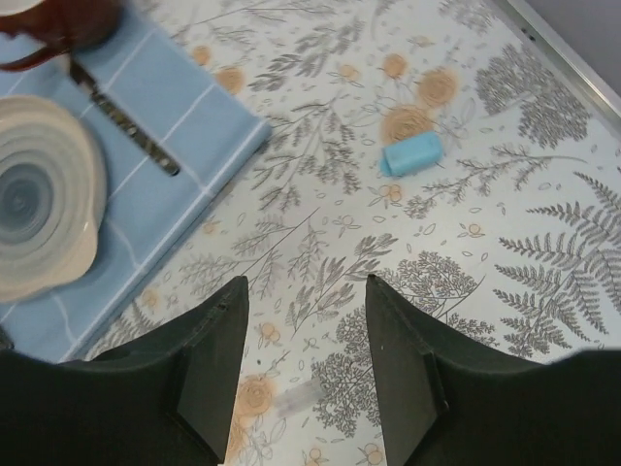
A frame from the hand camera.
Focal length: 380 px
the light-blue marker @ 408,155 grasp width - 2.4 centimeters
estimated depth of the light-blue marker @ 408,155 - 27.9 centimeters
the light-blue marker @ 408,155 overall length - 4.8 centimeters
